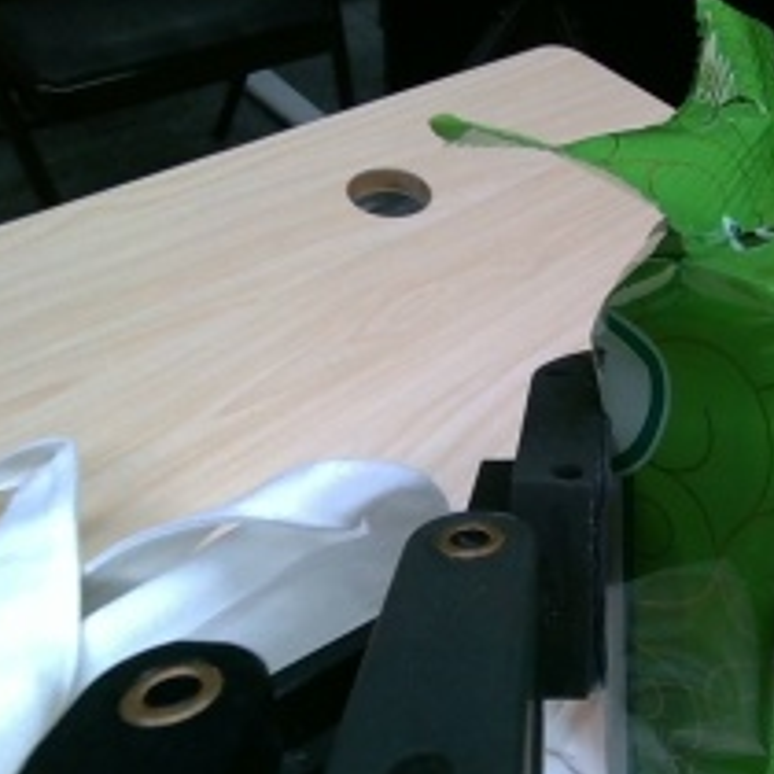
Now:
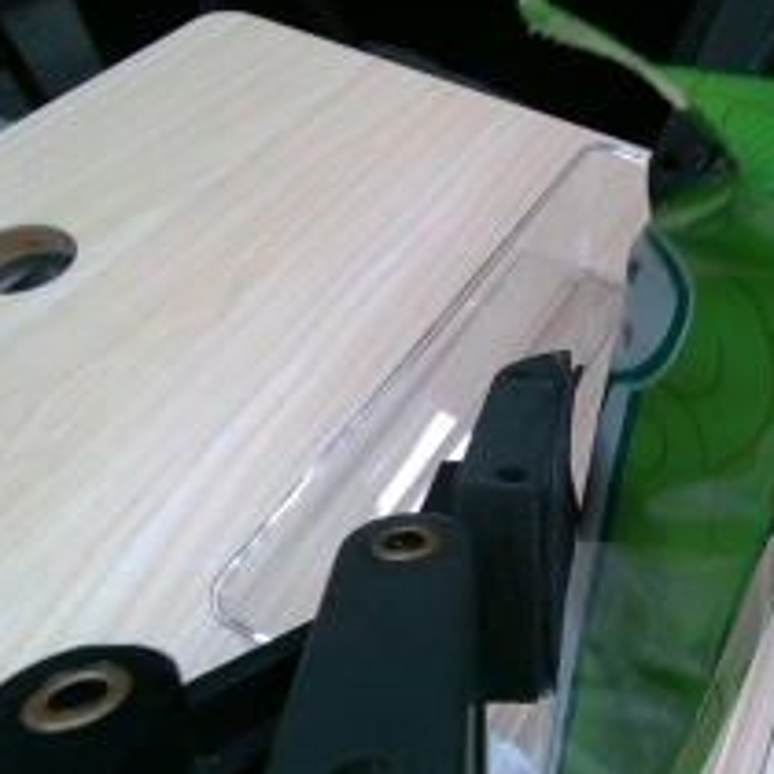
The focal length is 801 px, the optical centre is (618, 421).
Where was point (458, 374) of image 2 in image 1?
hidden
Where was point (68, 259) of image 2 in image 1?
[420, 202]
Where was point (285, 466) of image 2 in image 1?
hidden
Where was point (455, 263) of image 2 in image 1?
hidden
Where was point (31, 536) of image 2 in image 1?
[375, 394]
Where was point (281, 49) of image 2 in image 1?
[602, 86]
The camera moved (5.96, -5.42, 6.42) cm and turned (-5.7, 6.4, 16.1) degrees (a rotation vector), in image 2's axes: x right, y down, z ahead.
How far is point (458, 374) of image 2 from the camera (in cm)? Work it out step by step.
Same point in image 1: hidden, so can't triangulate
Depth by eye ≈ 37.1 cm
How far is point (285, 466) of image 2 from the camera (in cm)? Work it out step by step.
Same point in image 1: hidden, so can't triangulate
Depth by eye ≈ 33.0 cm
